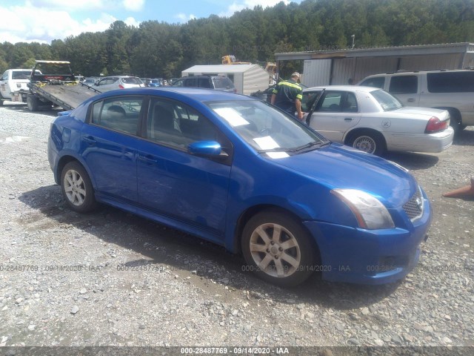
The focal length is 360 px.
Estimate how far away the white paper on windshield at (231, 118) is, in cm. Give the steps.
Edges: (213, 109), (249, 123)
Physical span ≈ 37.4 cm
Span in the image = √((249 - 213)² + (123 - 109)²) = 39 px
Distance from the camera = focal length · physical span / span in the image = 360 · 37.4 / 39 = 345.2 cm
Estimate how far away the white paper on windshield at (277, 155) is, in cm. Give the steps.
Edges: (266, 155), (289, 155)
Physical span ≈ 19.5 cm
Span in the image = 289 - 266 = 23 px
Distance from the camera = focal length · physical span / span in the image = 360 · 19.5 / 23 = 305.2 cm
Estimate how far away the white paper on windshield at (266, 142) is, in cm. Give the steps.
Edges: (252, 139), (280, 146)
Physical span ≈ 25.9 cm
Span in the image = √((280 - 252)² + (146 - 139)²) = 29 px
Distance from the camera = focal length · physical span / span in the image = 360 · 25.9 / 29 = 321.5 cm
